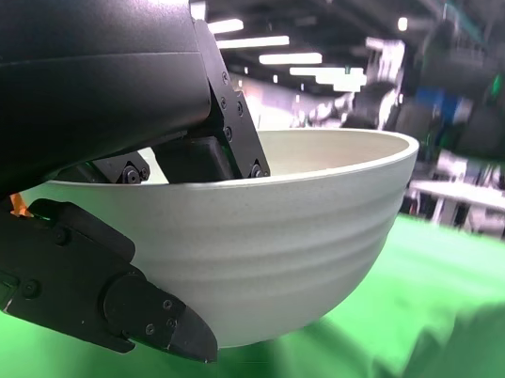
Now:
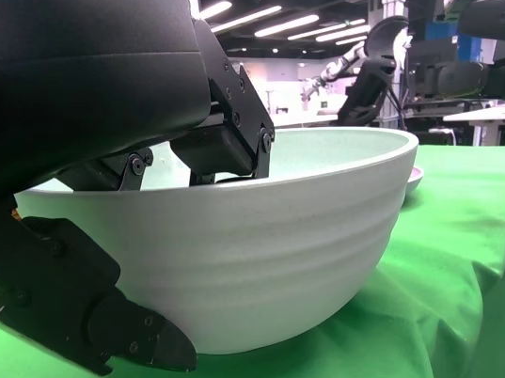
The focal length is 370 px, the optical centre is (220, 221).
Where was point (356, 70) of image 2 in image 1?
[343, 119]
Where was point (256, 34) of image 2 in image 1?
[260, 59]
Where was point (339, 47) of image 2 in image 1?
[334, 91]
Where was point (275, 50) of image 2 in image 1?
[275, 77]
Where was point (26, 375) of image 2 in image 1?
out of view
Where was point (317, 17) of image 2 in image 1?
[320, 58]
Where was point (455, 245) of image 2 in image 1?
[365, 336]
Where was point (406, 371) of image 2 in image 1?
out of view
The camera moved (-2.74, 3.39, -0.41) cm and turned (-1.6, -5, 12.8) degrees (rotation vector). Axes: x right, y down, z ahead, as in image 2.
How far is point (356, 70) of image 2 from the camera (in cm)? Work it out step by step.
Same point in image 1: (343, 119)
Lens distortion: small
Corrected for the turn = (343, 119) rotated by (1.6, 5, -12.8) degrees = (353, 75)
Disparity in y = 75 - 70 = 5 px, too small to triangulate
Depth by eye ~ 237.2 cm
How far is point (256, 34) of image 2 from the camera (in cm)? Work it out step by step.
Same point in image 1: (260, 59)
Lens distortion: small
Corrected for the turn = (260, 59) rotated by (1.6, 5, -12.8) degrees = (254, 36)
Disparity in x = 254 - 256 = -2 px, too small to triangulate
Depth by eye ~ 528.3 cm
